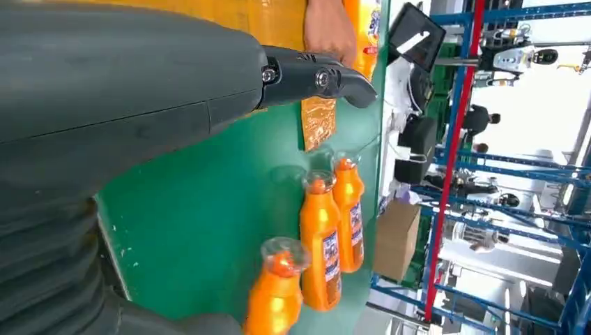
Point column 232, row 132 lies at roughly 39.2 centimetres from the camera.
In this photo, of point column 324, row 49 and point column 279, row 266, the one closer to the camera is point column 279, row 266.
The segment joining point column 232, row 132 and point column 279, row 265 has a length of 19.1 centimetres.
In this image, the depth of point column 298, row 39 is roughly 48.9 centimetres.
